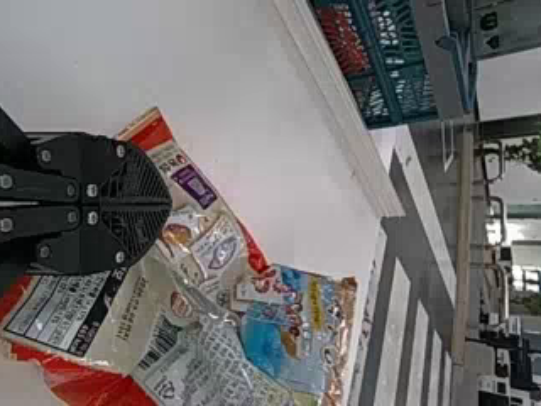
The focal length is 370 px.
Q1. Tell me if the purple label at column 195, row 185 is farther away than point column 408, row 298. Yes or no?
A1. No

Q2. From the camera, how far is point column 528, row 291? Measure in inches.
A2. Around 444.1 in

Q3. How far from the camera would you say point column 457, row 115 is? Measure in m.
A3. Around 0.467 m

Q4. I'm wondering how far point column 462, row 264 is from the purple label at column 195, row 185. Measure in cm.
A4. Around 684.5 cm

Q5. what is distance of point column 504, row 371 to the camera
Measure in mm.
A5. Around 7349 mm

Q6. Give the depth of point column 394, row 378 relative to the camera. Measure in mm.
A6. Around 3112 mm

